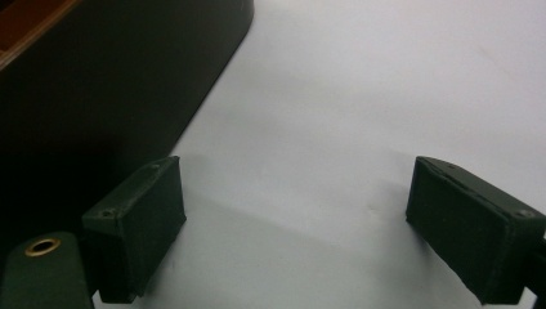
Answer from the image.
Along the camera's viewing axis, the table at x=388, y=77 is 16cm out.
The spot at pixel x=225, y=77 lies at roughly 17cm from the camera.
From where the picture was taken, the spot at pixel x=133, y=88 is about 11cm away.
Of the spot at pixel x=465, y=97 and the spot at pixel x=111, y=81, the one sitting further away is the spot at pixel x=465, y=97.
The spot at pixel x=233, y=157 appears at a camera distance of 14cm.
